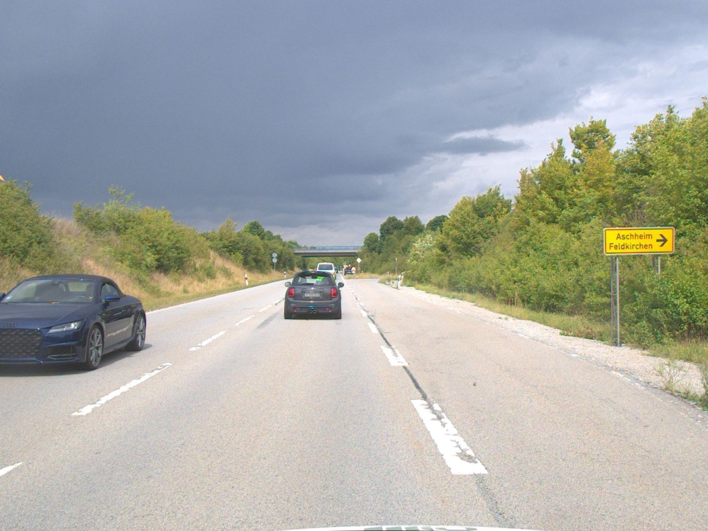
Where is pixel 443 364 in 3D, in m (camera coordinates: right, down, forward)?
(1.46, 1.55, 11.69)

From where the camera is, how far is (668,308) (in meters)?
16.0

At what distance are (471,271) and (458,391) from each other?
36025 millimetres

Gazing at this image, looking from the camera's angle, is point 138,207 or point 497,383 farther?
point 138,207

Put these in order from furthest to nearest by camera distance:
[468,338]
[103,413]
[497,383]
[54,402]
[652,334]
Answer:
[468,338] > [652,334] > [497,383] > [54,402] > [103,413]

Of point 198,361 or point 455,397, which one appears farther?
point 198,361

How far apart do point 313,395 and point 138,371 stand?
3.42m

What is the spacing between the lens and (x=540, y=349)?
13.7m

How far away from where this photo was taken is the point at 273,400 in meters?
8.48

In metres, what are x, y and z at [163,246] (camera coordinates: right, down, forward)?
(-12.67, -1.19, 48.13)

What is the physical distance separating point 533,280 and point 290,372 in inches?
787

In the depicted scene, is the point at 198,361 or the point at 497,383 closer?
the point at 497,383

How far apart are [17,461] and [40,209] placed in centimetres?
3253

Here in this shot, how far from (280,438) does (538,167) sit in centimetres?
3508

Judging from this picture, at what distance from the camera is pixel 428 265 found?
6754cm

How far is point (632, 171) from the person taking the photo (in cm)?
2899

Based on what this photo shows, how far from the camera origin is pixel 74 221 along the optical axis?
4426cm

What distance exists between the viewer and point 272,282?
76.0 meters

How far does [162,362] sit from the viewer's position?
475 inches

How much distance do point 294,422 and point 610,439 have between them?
3037 mm

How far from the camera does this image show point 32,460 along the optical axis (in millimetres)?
5908

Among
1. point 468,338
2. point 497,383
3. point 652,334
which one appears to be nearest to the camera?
point 497,383

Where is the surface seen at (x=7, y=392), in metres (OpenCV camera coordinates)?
(-4.28, 1.50, 9.04)
